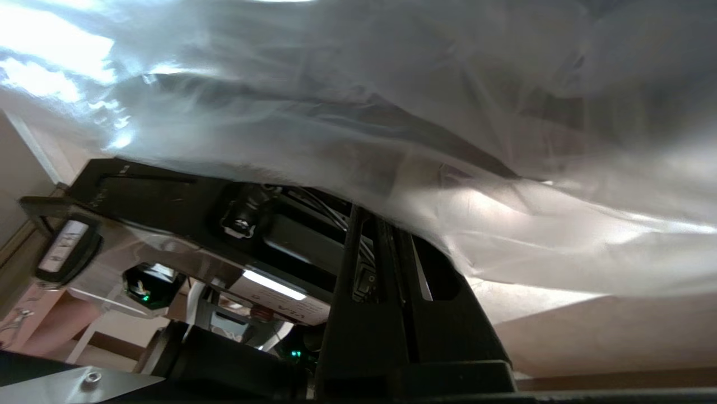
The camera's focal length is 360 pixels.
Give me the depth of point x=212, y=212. 304 millimetres.
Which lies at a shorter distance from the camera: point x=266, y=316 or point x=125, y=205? Point x=125, y=205.
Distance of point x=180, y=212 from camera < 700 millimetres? Yes.
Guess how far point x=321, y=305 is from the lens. 326 millimetres.
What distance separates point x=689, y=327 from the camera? 665 millimetres.
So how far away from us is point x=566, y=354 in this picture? 957 millimetres.
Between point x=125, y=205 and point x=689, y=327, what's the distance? 932 millimetres.
